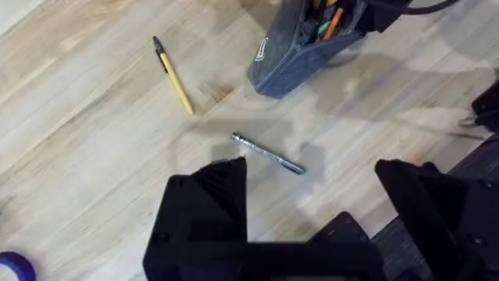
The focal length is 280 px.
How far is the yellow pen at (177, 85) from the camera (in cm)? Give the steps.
Actual size ≈ 14.7 cm
Endpoints: (153, 36), (191, 114)
Size in pixels = √((191 − 153)² + (114 − 36)²) = 87 px
Depth = focal length × actual size ÷ size in pixels = 280 × 14.7 ÷ 87 = 47.3 cm
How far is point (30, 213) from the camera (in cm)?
48.1
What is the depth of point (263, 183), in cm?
49.9
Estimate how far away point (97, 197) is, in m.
0.486
